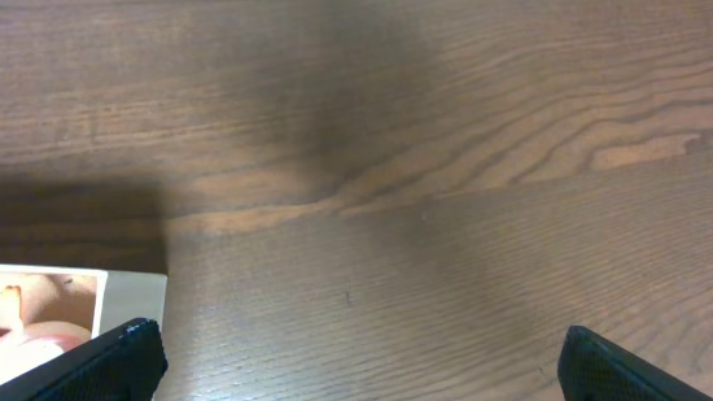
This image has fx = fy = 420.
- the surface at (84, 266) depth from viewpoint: 28.8 centimeters.
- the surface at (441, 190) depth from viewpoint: 34.0 centimeters.
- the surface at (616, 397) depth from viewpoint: 7.4 centimeters.
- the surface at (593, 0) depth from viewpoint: 40.4 centimeters.
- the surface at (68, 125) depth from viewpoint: 30.5 centimeters.
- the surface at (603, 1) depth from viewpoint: 40.6 centimeters.
